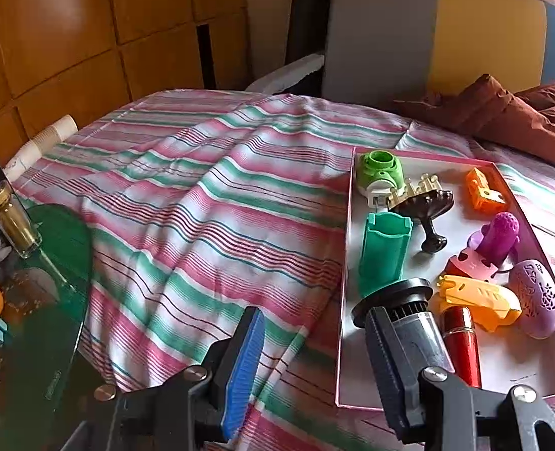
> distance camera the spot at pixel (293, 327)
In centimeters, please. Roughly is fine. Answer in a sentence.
From the viewpoint of this photo, the spot at pixel (293, 327) is 22 cm away.
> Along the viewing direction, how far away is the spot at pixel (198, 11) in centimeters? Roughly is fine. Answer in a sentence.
The spot at pixel (198, 11) lies at roughly 99 cm from the camera.
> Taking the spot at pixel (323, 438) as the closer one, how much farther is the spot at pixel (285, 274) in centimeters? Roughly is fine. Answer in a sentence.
The extra depth of the spot at pixel (285, 274) over the spot at pixel (323, 438) is 10 cm.
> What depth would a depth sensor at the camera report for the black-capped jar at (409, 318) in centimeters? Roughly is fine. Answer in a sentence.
In this image, the depth of the black-capped jar at (409, 318) is roughly 17 cm.
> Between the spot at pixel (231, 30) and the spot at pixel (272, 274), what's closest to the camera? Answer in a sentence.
Of the spot at pixel (231, 30) and the spot at pixel (272, 274), the lower depth value goes to the spot at pixel (272, 274).
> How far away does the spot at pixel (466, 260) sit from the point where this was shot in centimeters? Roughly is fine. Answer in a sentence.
The depth of the spot at pixel (466, 260) is 23 cm.
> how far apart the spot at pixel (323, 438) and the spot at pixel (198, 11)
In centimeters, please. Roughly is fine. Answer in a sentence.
A straight line from the spot at pixel (323, 438) to the spot at pixel (198, 11) would be 133 cm long.
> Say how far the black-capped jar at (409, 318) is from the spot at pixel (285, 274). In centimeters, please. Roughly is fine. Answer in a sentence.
The 3D distance between the black-capped jar at (409, 318) and the spot at pixel (285, 274) comes to 12 cm.
